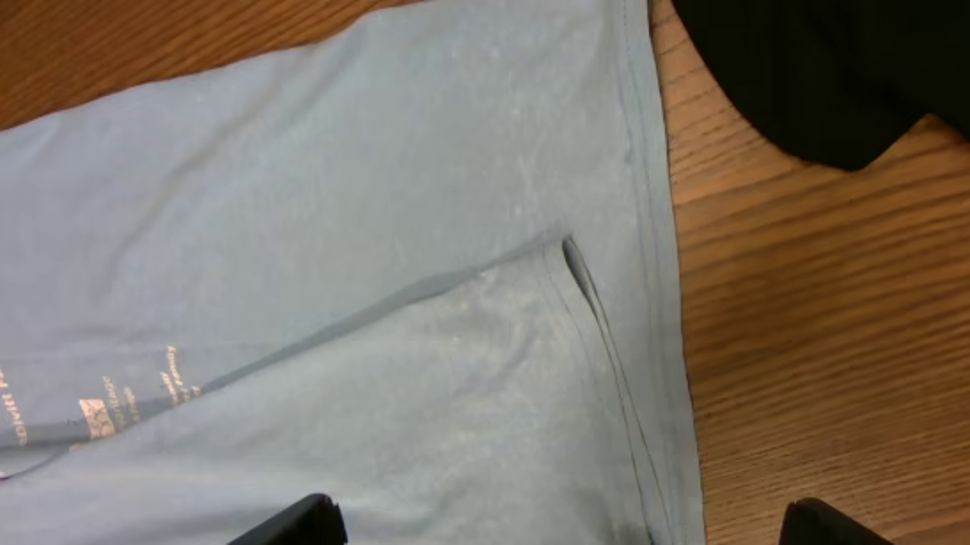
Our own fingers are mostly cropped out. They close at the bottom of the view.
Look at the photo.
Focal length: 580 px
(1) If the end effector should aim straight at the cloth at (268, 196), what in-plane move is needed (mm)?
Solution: 140 mm to the left, 10 mm up
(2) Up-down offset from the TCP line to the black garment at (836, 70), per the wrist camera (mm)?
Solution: 67 mm up
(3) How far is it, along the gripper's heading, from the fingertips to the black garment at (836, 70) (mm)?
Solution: 154 mm
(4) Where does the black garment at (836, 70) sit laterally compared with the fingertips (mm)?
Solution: 99 mm to the right
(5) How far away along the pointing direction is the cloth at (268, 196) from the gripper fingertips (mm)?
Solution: 199 mm
